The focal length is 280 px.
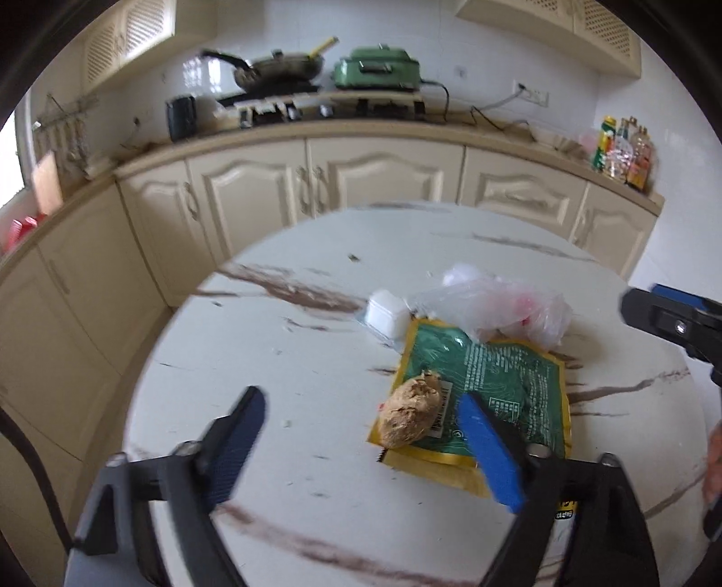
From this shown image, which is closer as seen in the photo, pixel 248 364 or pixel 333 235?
pixel 248 364

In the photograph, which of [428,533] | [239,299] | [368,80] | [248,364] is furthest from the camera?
[368,80]

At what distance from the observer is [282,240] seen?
28.2cm

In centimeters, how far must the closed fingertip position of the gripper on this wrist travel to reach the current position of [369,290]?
10.8

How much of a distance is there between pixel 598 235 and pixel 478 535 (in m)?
1.046

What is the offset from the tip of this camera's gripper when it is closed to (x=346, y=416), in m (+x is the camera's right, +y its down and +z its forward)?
(-0.008, 0.019, 0.015)

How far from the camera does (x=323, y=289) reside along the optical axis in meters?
0.224

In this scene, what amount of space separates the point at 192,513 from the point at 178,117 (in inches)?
59.41

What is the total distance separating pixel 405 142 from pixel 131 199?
3.315 feet

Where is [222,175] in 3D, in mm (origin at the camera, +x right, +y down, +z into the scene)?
(-426, -430, 714)

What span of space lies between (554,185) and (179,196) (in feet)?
3.928

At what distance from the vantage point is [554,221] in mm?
709

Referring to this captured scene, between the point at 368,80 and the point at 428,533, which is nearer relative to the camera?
the point at 428,533

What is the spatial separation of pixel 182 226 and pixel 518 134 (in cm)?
139.3

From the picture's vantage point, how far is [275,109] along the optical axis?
0.748 metres

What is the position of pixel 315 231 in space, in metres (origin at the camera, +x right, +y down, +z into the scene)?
(-0.050, -0.091, 0.296)

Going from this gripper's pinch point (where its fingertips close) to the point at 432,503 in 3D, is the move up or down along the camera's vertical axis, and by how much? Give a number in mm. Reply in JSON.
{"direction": "down", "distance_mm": 53}

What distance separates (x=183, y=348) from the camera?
0.175 metres

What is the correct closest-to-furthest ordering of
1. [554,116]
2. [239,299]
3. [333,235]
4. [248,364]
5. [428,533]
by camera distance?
[428,533] < [248,364] < [239,299] < [333,235] < [554,116]

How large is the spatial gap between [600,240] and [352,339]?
103.0 centimetres

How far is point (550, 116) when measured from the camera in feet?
2.803

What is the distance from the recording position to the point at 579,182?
60.1 centimetres

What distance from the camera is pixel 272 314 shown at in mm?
202

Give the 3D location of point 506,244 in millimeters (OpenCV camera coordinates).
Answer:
(167, -83, 291)

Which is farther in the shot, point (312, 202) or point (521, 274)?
point (312, 202)

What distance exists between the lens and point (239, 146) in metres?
0.653

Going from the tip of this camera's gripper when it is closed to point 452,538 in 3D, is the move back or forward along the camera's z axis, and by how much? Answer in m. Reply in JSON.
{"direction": "back", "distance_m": 0.035}
